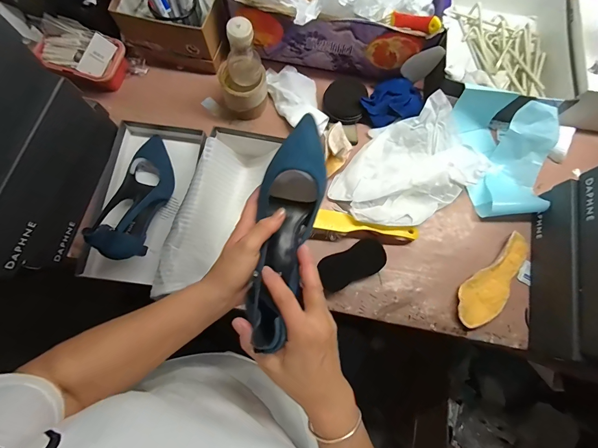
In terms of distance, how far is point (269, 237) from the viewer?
13.86 inches

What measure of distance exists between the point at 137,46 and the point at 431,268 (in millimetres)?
722

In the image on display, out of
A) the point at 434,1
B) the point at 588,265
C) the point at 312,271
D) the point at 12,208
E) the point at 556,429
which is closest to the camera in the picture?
the point at 312,271

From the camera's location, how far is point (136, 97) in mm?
676

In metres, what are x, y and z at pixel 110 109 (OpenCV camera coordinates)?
(-0.385, -0.234, 0.644)

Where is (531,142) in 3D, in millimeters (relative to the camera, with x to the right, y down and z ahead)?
(452, -159, 614)

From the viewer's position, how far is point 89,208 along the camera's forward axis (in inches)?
23.46

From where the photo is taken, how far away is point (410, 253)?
1.943ft

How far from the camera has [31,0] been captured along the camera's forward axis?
2.088 ft

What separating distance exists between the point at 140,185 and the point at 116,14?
32.7cm

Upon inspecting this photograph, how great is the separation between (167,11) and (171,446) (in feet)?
2.244

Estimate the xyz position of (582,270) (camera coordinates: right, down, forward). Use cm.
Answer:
(44.5, 7.3, 49.6)

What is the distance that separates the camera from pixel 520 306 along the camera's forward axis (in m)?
0.573

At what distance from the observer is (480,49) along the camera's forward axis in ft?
2.295

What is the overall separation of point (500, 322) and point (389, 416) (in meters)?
0.706

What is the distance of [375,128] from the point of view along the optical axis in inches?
25.59

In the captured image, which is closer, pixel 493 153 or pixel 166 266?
pixel 166 266

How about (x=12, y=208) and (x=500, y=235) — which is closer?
(x=12, y=208)

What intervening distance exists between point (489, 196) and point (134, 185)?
2.231 ft

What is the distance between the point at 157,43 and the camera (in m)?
0.635

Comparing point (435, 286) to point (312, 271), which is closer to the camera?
point (312, 271)

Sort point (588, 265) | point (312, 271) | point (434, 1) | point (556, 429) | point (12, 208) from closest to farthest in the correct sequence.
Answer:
point (312, 271), point (12, 208), point (588, 265), point (434, 1), point (556, 429)

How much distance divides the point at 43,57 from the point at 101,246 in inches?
17.66
